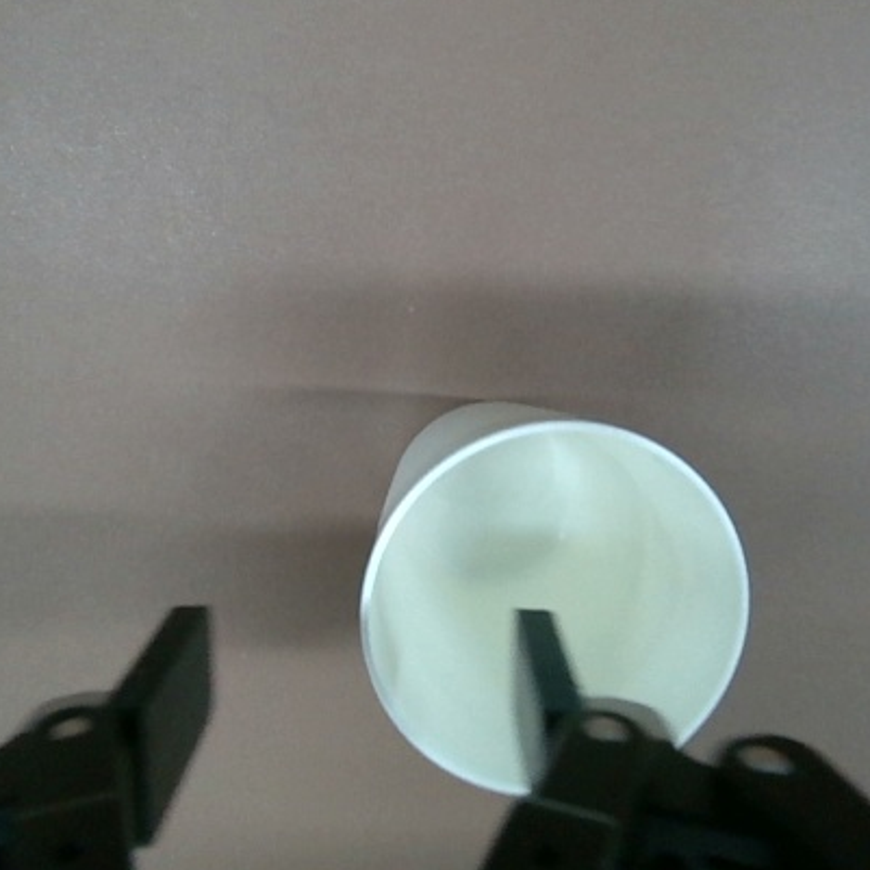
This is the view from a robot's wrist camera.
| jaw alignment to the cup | 0.041m right, 0.014m up |
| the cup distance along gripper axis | 0.082m |
